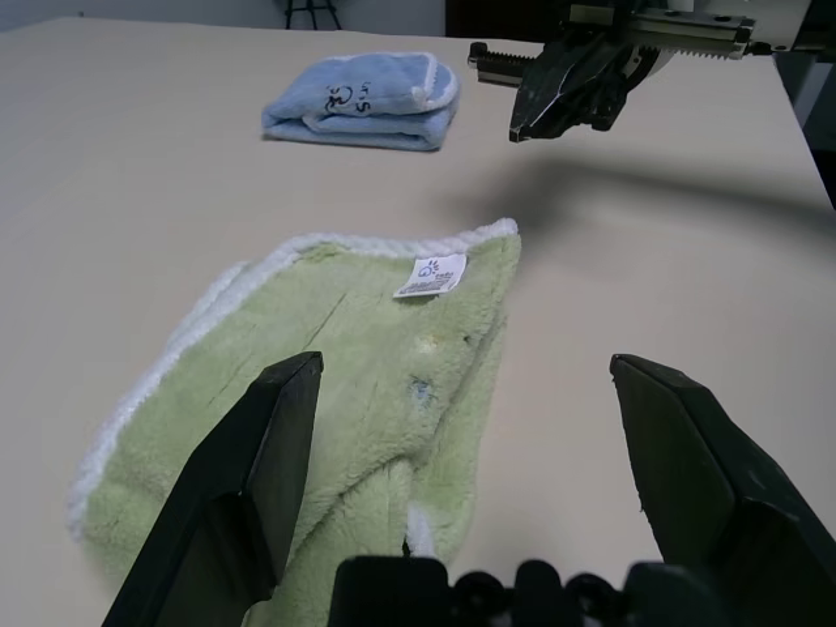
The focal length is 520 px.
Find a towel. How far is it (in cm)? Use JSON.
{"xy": [410, 362], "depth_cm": 18.9}
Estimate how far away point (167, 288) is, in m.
0.308
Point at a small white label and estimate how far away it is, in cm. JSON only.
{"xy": [436, 274], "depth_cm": 22.1}
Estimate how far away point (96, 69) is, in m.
0.684
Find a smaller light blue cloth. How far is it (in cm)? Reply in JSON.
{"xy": [379, 98], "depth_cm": 42.4}
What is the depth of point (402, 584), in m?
0.062
